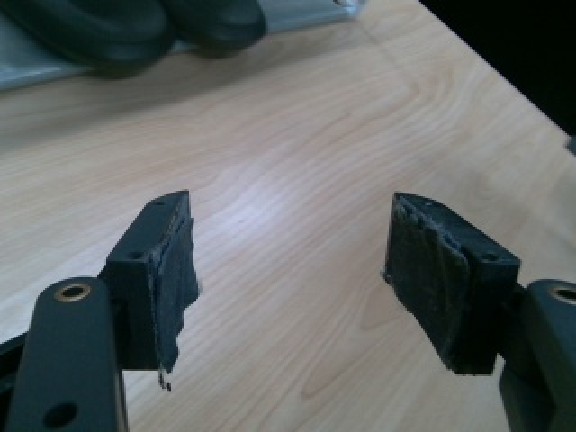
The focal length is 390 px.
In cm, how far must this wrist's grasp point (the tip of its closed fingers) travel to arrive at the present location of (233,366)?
11.0

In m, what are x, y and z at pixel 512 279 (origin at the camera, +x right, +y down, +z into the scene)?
(0.041, 0.012, 0.075)

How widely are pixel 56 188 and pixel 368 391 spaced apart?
0.656 feet

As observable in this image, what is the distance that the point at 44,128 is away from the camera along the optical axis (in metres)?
0.210

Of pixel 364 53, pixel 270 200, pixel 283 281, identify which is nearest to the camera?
pixel 283 281

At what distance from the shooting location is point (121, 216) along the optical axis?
0.204m

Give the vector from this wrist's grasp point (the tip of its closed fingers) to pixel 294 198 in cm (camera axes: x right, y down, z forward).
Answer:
(0.4, -1.4, 15.6)

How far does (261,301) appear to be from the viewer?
21.6 centimetres

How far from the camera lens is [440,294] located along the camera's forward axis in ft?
0.282

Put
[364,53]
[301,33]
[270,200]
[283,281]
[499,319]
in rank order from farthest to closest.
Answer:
[364,53] > [301,33] > [270,200] > [283,281] > [499,319]

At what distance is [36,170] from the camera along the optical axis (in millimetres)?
195

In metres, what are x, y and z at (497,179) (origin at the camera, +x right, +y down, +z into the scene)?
(0.207, -0.037, 0.407)

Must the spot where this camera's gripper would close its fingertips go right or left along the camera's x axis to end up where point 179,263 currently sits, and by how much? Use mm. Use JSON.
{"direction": "left", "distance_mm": 25}

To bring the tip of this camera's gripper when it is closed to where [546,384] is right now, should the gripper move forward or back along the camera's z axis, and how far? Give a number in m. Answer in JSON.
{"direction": "back", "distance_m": 0.045}

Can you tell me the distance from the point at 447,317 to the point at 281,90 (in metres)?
0.277

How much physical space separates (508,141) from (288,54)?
276 mm

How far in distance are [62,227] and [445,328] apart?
17.9 centimetres

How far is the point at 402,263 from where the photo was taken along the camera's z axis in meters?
0.102

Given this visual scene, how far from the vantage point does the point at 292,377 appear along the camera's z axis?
0.661ft

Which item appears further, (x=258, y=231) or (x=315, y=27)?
(x=315, y=27)

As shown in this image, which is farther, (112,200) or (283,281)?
(283,281)

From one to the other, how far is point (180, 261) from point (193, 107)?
207 millimetres

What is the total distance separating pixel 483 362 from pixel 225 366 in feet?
0.443

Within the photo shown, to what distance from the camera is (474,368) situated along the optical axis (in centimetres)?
8.2

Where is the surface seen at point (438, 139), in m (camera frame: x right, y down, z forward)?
(0.146, -0.075, 0.398)

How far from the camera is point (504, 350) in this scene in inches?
3.04

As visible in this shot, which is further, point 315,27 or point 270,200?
point 315,27
